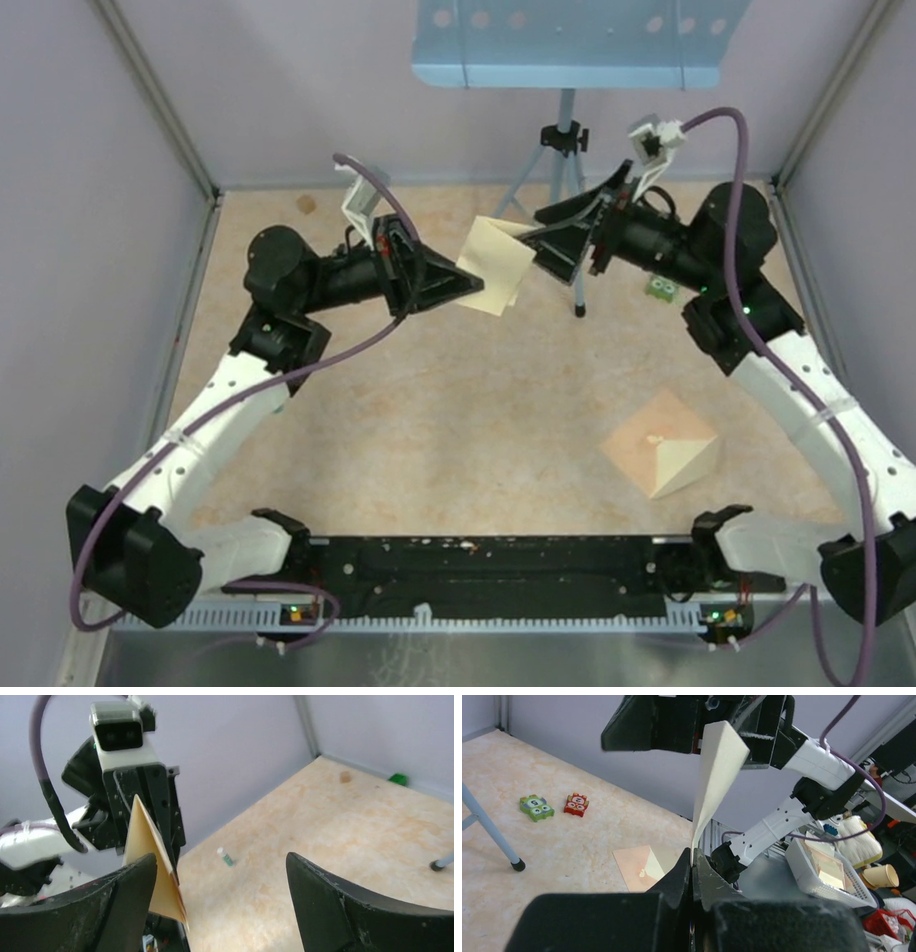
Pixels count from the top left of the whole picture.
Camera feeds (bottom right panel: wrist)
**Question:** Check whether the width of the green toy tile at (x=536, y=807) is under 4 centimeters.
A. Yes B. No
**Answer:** B. No

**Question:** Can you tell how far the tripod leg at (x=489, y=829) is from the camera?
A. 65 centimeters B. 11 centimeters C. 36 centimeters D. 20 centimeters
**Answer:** C. 36 centimeters

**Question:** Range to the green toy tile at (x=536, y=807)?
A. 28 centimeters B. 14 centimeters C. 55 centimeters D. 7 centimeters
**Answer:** C. 55 centimeters

